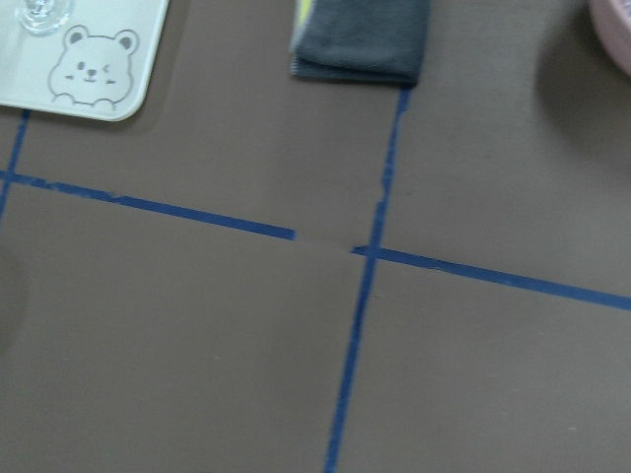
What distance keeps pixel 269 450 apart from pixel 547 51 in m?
0.42

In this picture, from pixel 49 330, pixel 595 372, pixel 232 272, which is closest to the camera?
pixel 595 372

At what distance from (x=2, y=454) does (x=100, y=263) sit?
0.21 m

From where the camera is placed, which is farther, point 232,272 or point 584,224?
point 232,272

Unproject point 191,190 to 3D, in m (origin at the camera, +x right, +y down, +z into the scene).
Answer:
(-0.122, -0.043, 0.446)

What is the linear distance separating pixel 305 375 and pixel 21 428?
29.2cm

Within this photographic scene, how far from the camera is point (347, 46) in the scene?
0.42 m

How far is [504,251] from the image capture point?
38.1cm

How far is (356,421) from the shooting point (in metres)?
0.39

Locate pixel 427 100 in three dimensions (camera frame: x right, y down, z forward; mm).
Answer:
(100, -122, 413)

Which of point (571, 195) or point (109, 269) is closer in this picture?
point (571, 195)

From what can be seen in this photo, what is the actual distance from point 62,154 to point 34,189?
1.91 inches

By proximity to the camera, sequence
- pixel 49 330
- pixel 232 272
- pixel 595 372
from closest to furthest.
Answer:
pixel 595 372
pixel 232 272
pixel 49 330

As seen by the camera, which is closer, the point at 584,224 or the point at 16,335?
the point at 584,224

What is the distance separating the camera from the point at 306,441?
0.39m

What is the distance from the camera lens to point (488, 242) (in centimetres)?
38.5

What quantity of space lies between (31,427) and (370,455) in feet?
1.08

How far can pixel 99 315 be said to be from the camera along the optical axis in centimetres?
44.6

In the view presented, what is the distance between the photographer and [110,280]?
44.9 centimetres

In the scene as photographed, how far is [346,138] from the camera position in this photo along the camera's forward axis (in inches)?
16.64

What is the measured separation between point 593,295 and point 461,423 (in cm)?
14.7

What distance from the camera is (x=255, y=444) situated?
39.9 cm

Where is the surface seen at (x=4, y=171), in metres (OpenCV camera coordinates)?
(-0.338, -0.068, 0.492)
